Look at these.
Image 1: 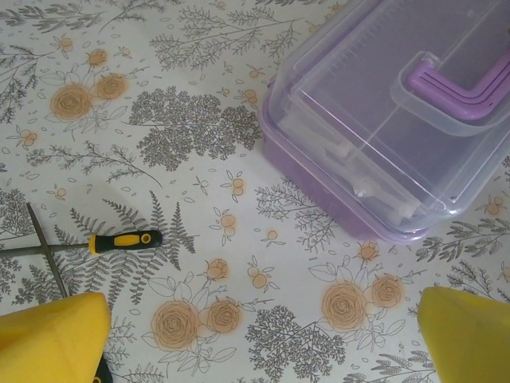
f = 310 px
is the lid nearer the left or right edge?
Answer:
right
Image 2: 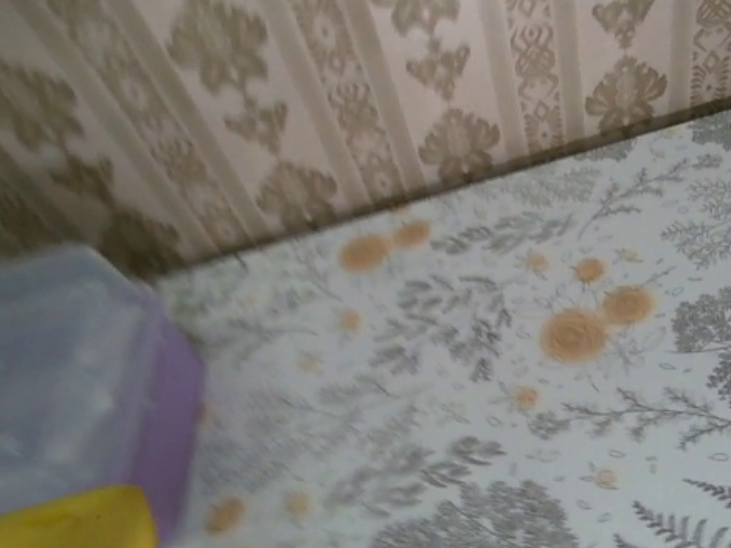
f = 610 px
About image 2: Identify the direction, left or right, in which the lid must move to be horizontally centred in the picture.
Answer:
right
